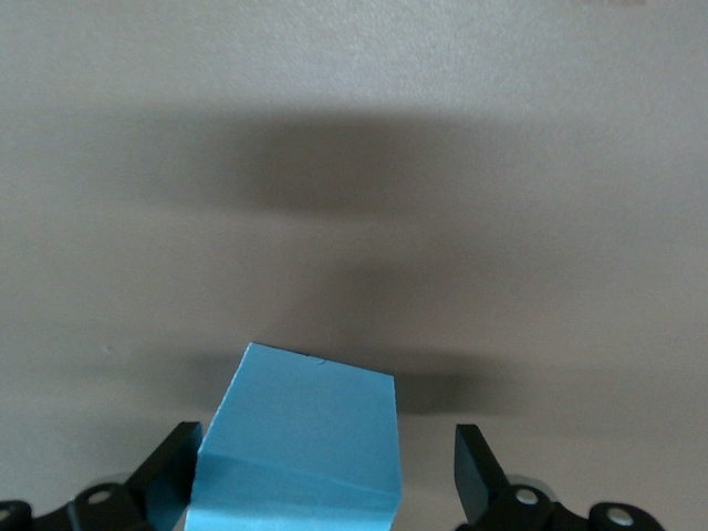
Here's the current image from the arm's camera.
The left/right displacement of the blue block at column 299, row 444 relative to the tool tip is 0.3 inches left.
